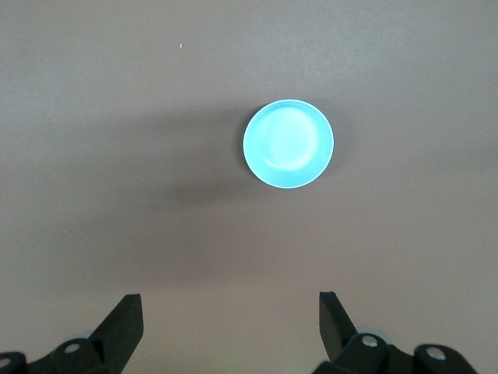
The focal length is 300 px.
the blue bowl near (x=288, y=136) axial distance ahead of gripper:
289 millimetres
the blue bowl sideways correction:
right by 68 millimetres
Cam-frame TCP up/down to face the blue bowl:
up
